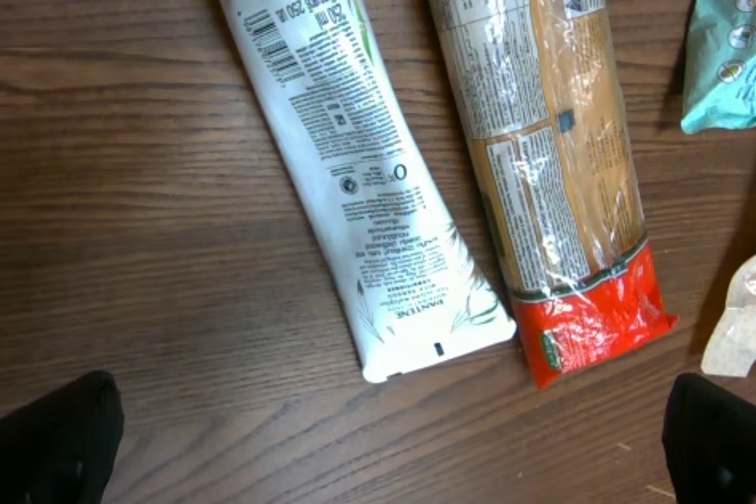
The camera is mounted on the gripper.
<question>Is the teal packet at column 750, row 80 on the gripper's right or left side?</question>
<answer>Right.</answer>
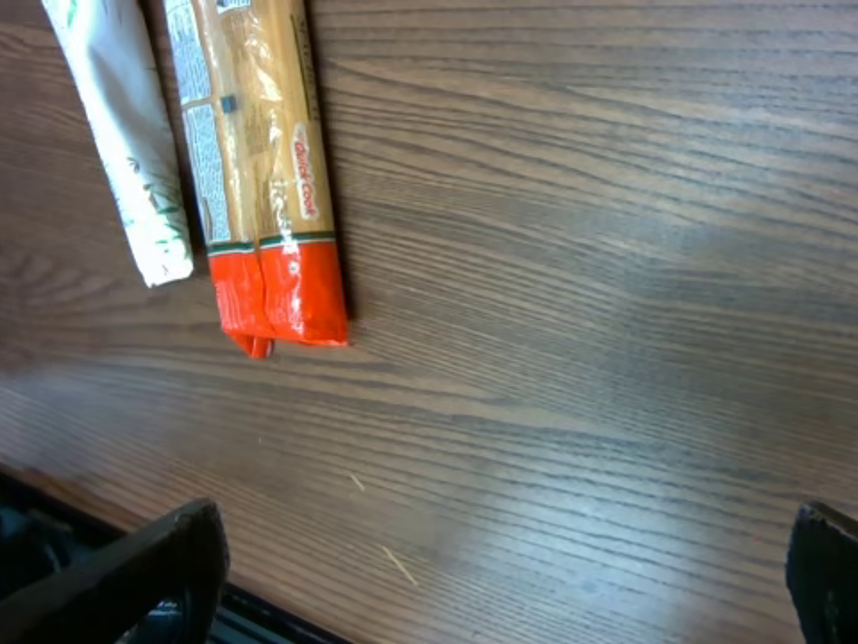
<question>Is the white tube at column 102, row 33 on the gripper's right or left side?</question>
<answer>Left.</answer>
